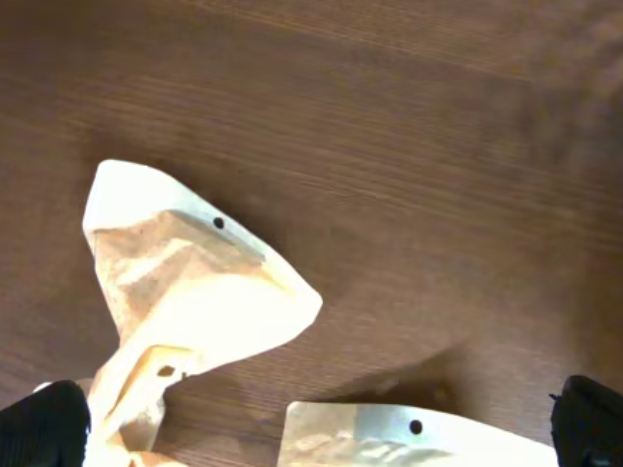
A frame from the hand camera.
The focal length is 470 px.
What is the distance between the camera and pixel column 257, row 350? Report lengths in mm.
Approximately 267 millimeters.
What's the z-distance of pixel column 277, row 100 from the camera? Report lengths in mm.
Approximately 315 millimeters.
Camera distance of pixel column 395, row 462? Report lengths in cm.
25 centimeters.
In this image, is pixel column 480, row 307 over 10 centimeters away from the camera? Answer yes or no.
yes
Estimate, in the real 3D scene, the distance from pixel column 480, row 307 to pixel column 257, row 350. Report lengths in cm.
About 14 centimeters.
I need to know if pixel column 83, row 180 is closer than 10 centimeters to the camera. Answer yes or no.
no
